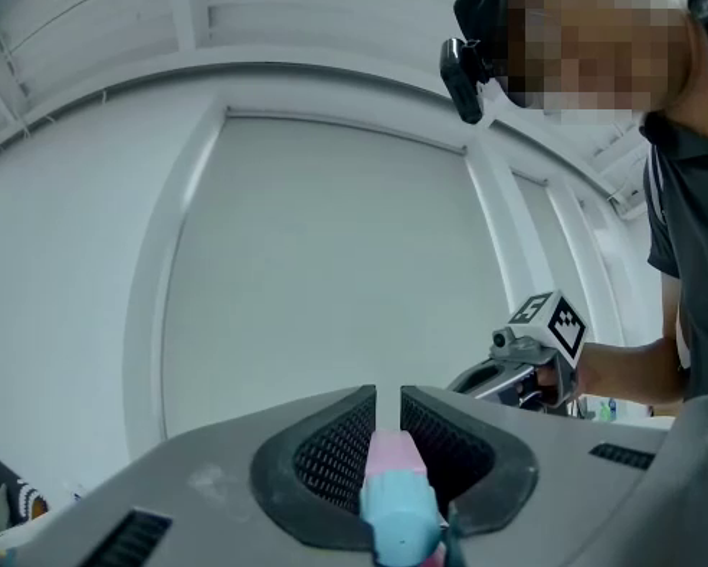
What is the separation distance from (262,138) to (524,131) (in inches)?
68.78

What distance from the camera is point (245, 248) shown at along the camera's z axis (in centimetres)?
81.2

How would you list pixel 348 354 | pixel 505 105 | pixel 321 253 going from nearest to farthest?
pixel 348 354 → pixel 321 253 → pixel 505 105

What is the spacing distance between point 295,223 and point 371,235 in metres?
0.322

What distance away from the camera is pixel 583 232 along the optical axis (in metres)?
1.136

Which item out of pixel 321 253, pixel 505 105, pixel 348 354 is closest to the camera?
pixel 348 354

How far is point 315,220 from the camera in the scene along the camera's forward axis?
0.896 meters

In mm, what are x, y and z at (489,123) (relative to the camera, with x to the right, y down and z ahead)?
(895, -1112, 1106)

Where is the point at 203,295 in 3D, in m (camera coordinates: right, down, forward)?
(-0.555, 0.045, 0.736)

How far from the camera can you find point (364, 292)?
2.760 ft

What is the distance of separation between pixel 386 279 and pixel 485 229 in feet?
2.315

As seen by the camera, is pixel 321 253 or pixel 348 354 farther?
pixel 321 253

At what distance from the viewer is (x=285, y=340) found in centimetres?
74.2

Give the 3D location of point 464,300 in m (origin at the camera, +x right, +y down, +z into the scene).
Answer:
(0.500, 0.077, 0.911)

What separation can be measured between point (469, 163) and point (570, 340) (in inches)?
57.21

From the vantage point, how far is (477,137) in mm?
1128

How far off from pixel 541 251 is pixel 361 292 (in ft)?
3.264

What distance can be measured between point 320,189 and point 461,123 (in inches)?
39.72

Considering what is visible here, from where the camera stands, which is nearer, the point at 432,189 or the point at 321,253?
the point at 321,253

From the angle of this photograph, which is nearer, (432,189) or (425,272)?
(425,272)

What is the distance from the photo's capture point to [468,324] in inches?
34.62

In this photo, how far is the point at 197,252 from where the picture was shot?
0.774 m

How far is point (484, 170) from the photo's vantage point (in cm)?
109.4
